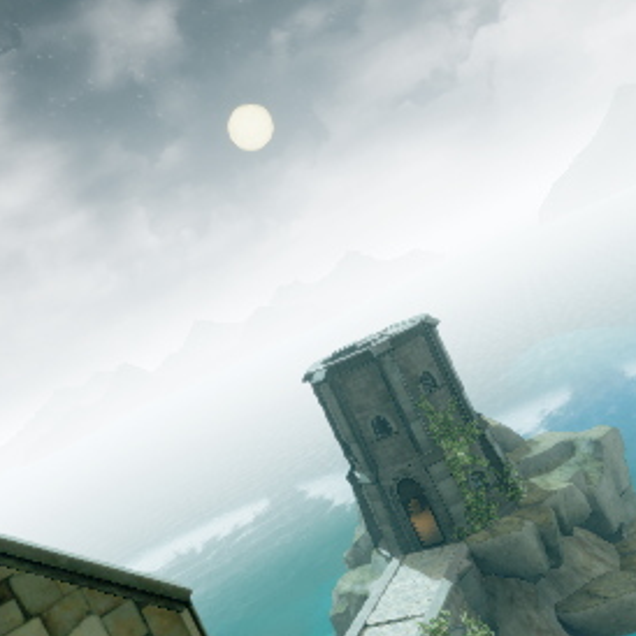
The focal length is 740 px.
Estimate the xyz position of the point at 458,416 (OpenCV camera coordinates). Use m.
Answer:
(6.67, 4.92, 36.09)

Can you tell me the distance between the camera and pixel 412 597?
30623 millimetres

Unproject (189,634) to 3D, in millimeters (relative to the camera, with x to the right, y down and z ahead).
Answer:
(-1836, 4506, 10157)

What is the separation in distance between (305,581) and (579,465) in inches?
1794

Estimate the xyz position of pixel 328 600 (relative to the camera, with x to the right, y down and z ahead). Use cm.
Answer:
(68, 2199, 5637)

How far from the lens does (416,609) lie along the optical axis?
1159 inches

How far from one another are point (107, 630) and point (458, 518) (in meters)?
26.6

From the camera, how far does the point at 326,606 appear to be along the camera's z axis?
55779 millimetres

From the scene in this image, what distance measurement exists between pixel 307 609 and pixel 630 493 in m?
29.7

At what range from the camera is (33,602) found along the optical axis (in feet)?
30.6

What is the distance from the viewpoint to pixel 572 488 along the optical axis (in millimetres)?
35652

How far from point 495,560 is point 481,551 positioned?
702mm

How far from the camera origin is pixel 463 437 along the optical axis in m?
35.2

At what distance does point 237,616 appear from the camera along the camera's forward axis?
210ft

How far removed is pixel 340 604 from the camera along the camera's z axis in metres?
37.4

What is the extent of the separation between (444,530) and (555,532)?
4.91m

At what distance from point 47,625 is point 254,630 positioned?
181ft

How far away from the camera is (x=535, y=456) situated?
3989 centimetres
